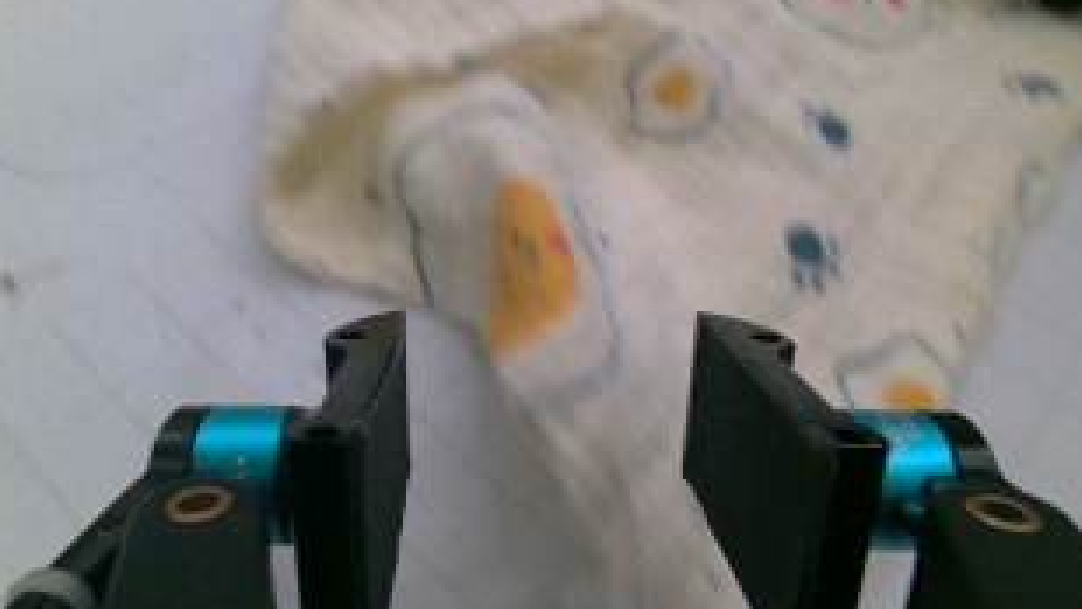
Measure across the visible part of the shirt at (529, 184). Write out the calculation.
Physical size ≈ 19.3 cm
Opposite edges: (273, 51), (950, 404)
Size in pixels = √((950 − 273)² + (404 − 51)²) = 764 px
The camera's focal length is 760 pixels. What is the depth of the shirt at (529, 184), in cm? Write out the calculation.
Depth = focal length × physical size / size in pixels = 760 × 19.3 / 764 = 19.2 cm
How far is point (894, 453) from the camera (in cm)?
7.5
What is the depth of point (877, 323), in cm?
17.4
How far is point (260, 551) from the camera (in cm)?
6.2
